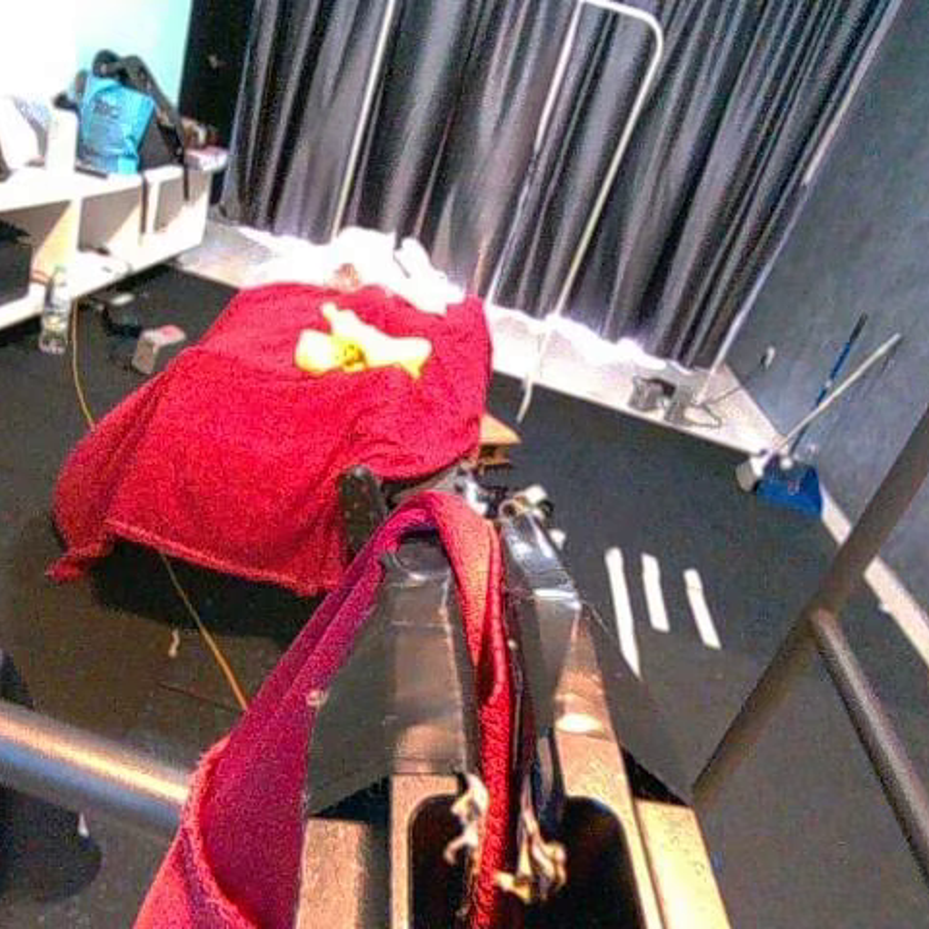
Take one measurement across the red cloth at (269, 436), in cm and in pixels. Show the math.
Actual span ≈ 63.8 cm
Edge pixels: (97, 425), (471, 449)
Span in the image = √((471 − 97)² + (449 − 425)²) = 375 px
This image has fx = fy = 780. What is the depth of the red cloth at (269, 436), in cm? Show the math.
Depth = focal length × actual span ÷ span in the image = 780 × 63.8 ÷ 375 = 132.7 cm
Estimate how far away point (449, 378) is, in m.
1.493
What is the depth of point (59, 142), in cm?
204.0
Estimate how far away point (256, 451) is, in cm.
123.4
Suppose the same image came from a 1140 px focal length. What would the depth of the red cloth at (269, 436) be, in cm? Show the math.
Depth = focal length × actual span ÷ span in the image = 1140 × 63.8 ÷ 375 = 194.0 cm
